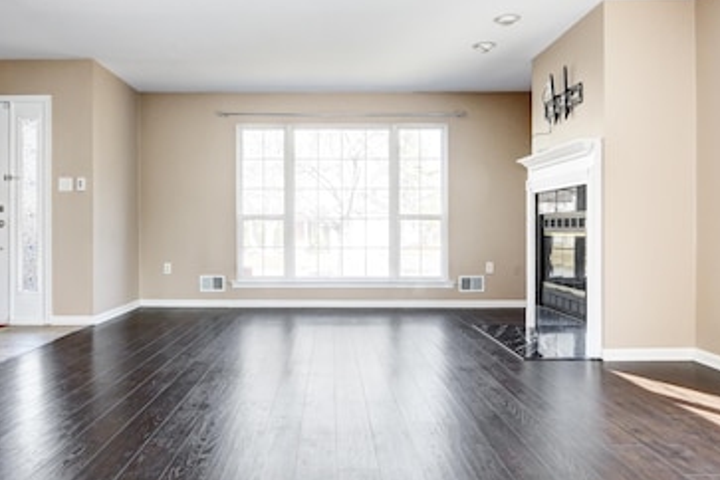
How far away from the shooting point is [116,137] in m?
7.03

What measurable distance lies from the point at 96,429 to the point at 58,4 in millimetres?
3117

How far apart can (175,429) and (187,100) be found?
5.61 meters

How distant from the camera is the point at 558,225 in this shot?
5768 mm

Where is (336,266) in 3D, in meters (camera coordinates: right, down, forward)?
(-0.29, 0.31, 8.14)

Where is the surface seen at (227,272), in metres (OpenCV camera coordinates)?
(-1.55, 0.38, 8.01)

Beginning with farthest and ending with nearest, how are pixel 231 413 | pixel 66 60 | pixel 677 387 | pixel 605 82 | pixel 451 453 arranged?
1. pixel 66 60
2. pixel 605 82
3. pixel 677 387
4. pixel 231 413
5. pixel 451 453

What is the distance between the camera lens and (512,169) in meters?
8.21

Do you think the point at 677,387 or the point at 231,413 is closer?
the point at 231,413

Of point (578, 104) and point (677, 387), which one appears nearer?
point (677, 387)

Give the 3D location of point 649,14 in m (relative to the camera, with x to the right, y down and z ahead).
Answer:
(1.97, -1.54, 4.93)

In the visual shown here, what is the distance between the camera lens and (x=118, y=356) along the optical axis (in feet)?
16.0

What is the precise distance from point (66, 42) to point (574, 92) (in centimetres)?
418

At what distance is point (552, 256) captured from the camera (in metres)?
5.95

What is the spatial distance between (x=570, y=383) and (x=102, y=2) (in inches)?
154

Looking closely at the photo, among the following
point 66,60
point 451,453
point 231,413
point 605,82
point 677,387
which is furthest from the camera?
point 66,60

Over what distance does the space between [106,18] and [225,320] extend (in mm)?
3092

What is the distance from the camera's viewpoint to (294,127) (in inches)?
317

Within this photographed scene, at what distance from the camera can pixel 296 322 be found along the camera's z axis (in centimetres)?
670

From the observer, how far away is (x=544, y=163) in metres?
6.05

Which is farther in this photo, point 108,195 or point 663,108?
point 108,195

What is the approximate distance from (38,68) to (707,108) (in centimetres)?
561

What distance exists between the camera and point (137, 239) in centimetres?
790
